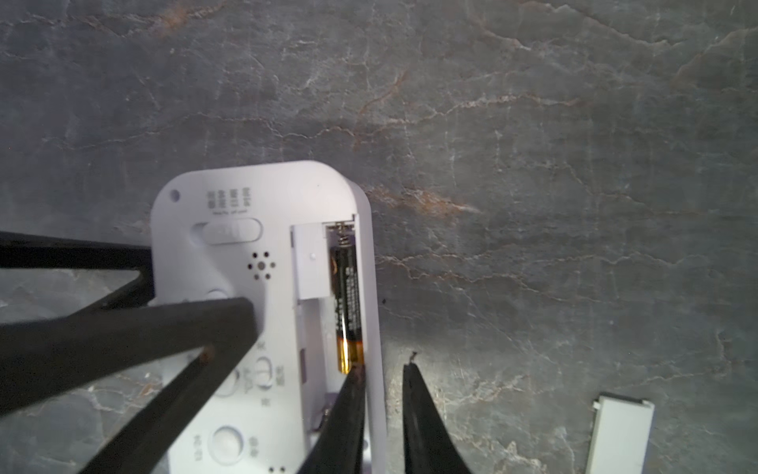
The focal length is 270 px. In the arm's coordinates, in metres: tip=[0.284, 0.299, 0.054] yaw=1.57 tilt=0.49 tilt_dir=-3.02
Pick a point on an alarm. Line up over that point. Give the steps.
Alarm: pixel (287, 192)
Going straight down, the gripper lands at: (382, 382)
Offset right in the picture ≈ -0.032 m
Offset up in the picture ≈ 0.062 m
Picture right, in the arm's axes = (cos(yaw), sin(yaw)) = (cos(1.57), sin(1.57)) = (0.001, 1.000)
Picture up, in the arm's axes = (-sin(yaw), cos(yaw)) = (-1.000, 0.001)
Move = offset right · picture right + offset up · picture up = -0.032 · (0.001, 1.000) + 0.062 · (-1.000, 0.001) = (-0.062, -0.032) m
Target = tip + move = (0.284, 0.299) + (-0.062, -0.032) = (0.222, 0.267) m
Distance to move = √((-0.062)² + (-0.032)²) = 0.070 m
Lined up before the move (within 0.02 m)? 0.070 ≥ 0.02, so no
